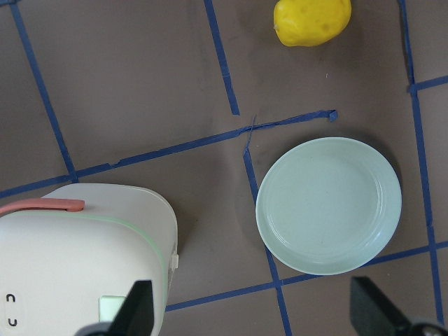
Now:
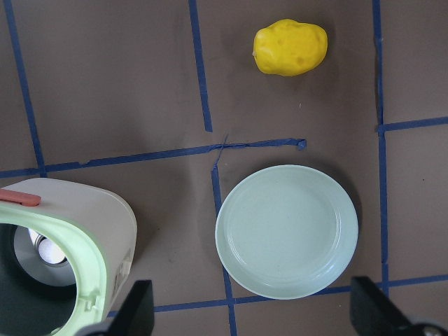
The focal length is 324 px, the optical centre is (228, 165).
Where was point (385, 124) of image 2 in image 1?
[416, 83]
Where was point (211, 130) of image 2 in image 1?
[238, 113]
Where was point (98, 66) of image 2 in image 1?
[115, 62]
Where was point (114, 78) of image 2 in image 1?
[133, 72]
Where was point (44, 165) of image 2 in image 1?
[74, 171]
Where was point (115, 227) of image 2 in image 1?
[160, 222]
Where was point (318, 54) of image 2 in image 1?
[343, 18]
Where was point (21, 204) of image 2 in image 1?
[66, 210]
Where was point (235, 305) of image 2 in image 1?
[283, 286]
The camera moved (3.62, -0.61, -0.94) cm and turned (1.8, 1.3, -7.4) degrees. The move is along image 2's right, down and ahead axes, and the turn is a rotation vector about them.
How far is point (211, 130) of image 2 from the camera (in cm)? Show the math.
In image 1: (238, 113)
Lens distortion: small
Without the rotation = (238, 113) rotated by (-1.8, -1.3, 7.4) degrees = (237, 125)
Shift in x = 237 - 211 = 26 px
Pixels from centre = 237 - 228 = 9 px
Depth = (focal length · move right - pixels from centre · move ahead) / shift = (324 · 3.62 - 9 · (-0.94)) / 26 = (1172.88 - (-8.46)) / 26 = 1181.34 / 26 = 45.4 cm
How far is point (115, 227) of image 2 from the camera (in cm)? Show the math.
In image 1: (160, 222)
Lens distortion: small
Without the rotation = (160, 222) rotated by (-1.8, -1.3, 7.4) degrees = (144, 223)
Shift in x = 144 - 115 = 29 px
Pixels from centre = 144 - 228 = -84 px
Depth = (focal length · move right - pixels from centre · move ahead) / shift = (324 · 3.62 - (-84) · (-0.94)) / 29 = (1172.88 - 78.96) / 29 = 1093.92 / 29 = 37.7 cm
